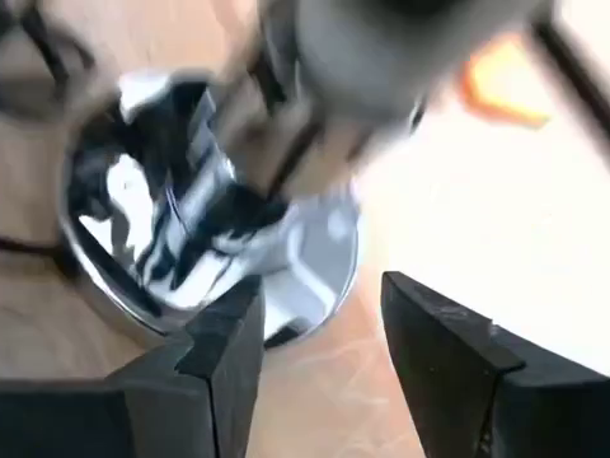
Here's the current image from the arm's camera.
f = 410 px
Question: need distance pixel [465, 55] to the socket seen at [203, 242]
Report lengths in centimeters. Number only.
Answer: 9.4

Question: need distance pixel [137, 353] to pixel [289, 389]
Report lengths in centimeters. Number only.
Answer: 4.9

Question: need distance pixel [605, 255] to pixel [553, 401]
Report lengths in centimeters. Number only.
Answer: 29.0

Question: need distance pixel [467, 374] to pixel [384, 136]
Report lengths in centimeters. Number only.
Answer: 4.7

Question: distance from camera to the socket seen at [203, 242], in centimeters? Number only.
Answer: 13.3

Question: How far from the camera would you say pixel [467, 374] is, in centimeters? Number only.
Answer: 6.7

Question: Report the depth value at pixel [289, 389]. Report lengths in centimeters. Number only.
Answer: 13.3

